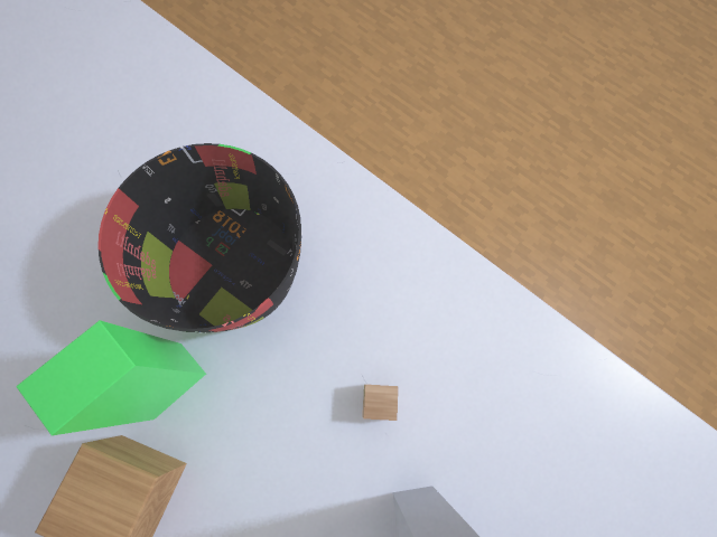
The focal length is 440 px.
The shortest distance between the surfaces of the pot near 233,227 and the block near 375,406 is 99 millimeters.
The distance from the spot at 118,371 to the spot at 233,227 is 196 millimeters.
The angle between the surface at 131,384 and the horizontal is 90 deg.
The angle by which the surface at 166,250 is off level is 78 deg.
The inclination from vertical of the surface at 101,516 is 90 deg.
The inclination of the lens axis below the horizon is 74 deg.
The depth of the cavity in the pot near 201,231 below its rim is 92 millimeters.
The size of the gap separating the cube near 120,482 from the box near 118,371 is 21 millimeters.
